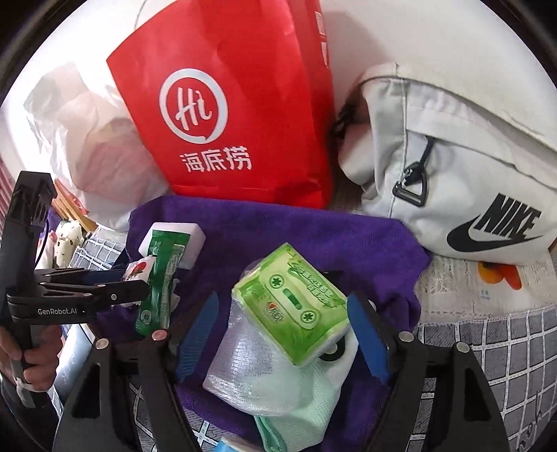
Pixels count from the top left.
> Compute the norm of the vector from point column 334, row 353 to point column 420, row 185. (in centimeters)
approx 15.4cm
> Point column 140, row 114 from point column 284, row 134, distance (centimeters)?
18.5cm
> depth from camera for point column 102, row 204
(in centimeters)
Estimated at 24.3cm.
> Check whether the distance from the camera to point column 140, row 114 is below 30cm.
Yes.
> closest to cam between point column 420, row 185 and point column 340, row 56?
Point column 420, row 185 is closer.
> From the camera's point of view, which is nearer: point column 219, row 100 or point column 334, row 353?
I'd say point column 334, row 353.
